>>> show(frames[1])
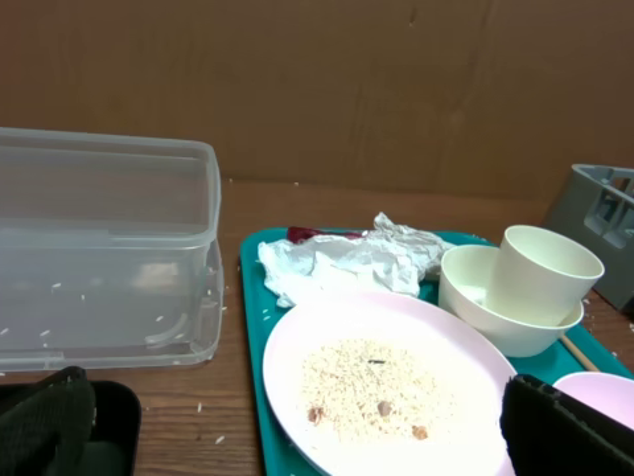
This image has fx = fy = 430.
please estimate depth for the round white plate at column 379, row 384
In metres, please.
0.31 m.
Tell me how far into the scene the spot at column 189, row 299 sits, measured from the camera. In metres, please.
0.29 m.
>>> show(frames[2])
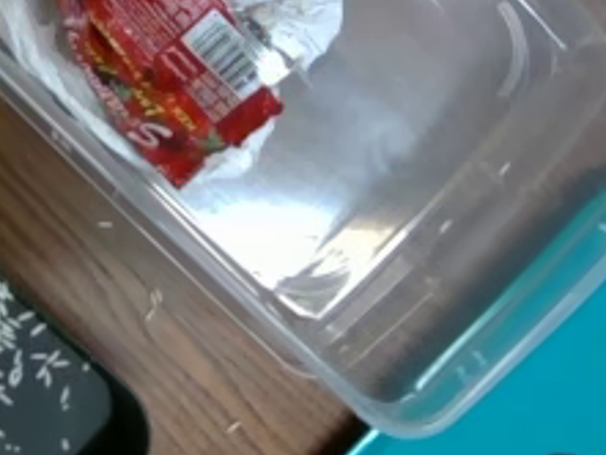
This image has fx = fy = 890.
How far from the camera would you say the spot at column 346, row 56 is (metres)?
0.37 m.
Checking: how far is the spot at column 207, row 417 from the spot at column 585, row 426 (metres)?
0.16 m.
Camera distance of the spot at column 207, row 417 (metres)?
0.37 m.
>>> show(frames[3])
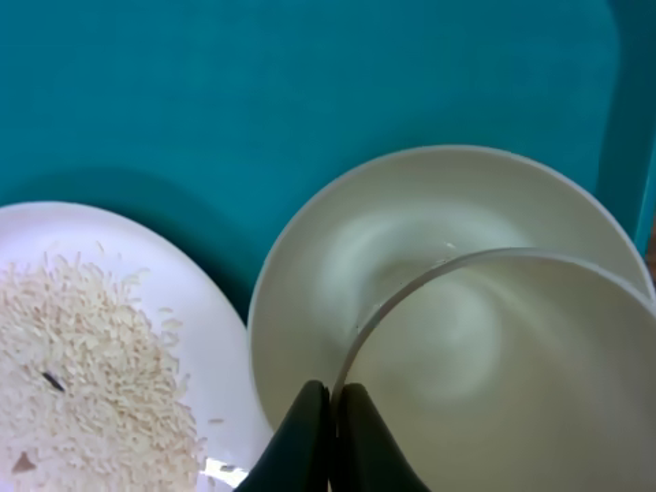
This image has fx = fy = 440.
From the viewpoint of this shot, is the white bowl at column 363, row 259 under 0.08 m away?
No.
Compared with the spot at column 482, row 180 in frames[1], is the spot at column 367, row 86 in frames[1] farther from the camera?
No.
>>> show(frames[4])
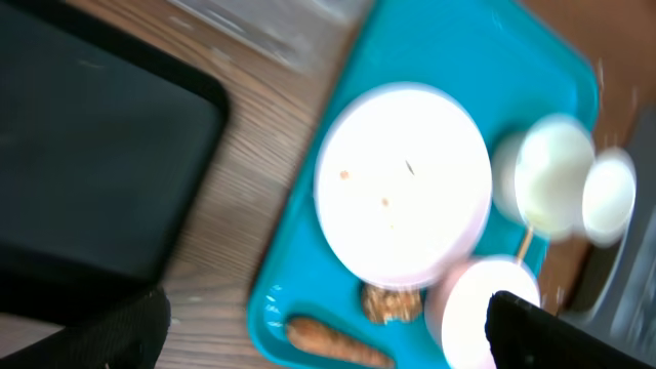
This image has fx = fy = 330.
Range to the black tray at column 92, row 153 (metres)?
0.24 m.
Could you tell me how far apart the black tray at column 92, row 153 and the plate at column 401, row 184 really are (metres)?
0.26 m.
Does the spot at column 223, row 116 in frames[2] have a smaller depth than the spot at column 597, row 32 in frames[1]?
Yes.
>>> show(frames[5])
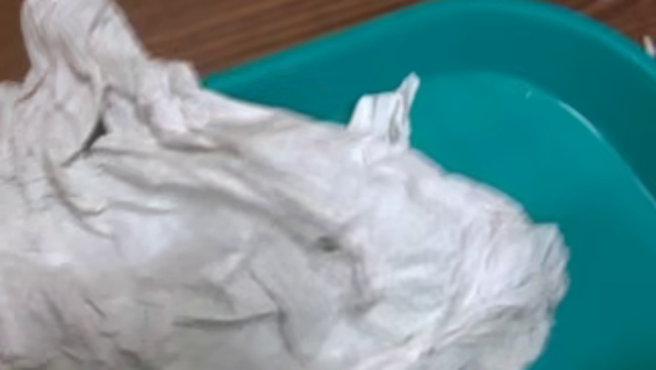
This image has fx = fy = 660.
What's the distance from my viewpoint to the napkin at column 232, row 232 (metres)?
0.11 m.
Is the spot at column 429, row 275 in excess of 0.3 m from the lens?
No.
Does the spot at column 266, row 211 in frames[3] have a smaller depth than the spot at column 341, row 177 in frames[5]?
No.
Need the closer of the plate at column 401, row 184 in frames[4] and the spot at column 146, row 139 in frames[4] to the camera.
The spot at column 146, row 139 in frames[4].
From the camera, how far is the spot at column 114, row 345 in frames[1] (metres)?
0.31 m.
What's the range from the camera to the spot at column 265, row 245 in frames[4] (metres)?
0.29 m.
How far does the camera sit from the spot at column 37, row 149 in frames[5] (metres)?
0.11 m.
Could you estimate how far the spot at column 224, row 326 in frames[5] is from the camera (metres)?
0.10 m.
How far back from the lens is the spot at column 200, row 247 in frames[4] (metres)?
0.27 m.
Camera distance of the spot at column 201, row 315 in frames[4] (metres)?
0.27 m.
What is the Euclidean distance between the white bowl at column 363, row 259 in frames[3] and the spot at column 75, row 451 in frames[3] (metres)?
0.15 m.
